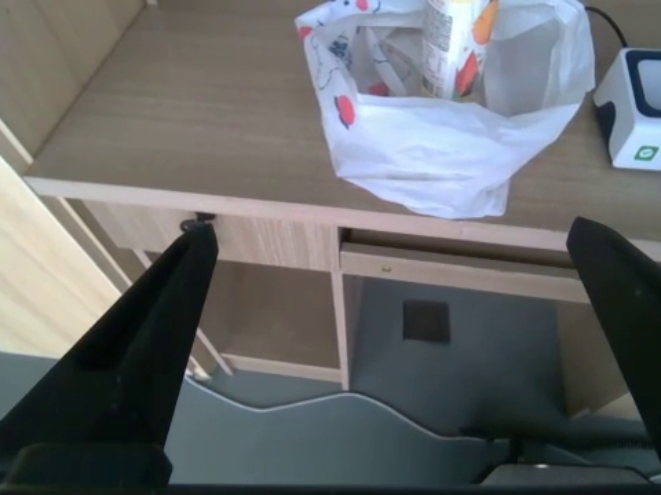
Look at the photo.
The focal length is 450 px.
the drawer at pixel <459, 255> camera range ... 52.1 cm
